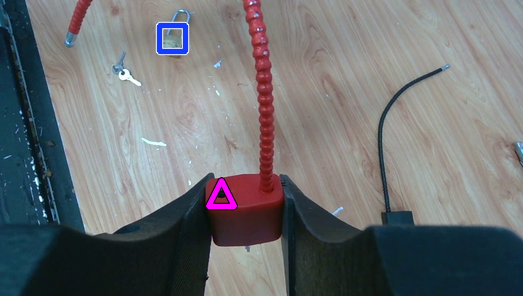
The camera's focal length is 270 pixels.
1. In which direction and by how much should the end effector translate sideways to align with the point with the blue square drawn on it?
Left: 11.4 cm.
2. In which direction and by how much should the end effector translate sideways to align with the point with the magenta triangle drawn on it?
Left: 1.1 cm.
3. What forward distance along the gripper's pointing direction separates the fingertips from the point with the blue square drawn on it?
26.8 cm.
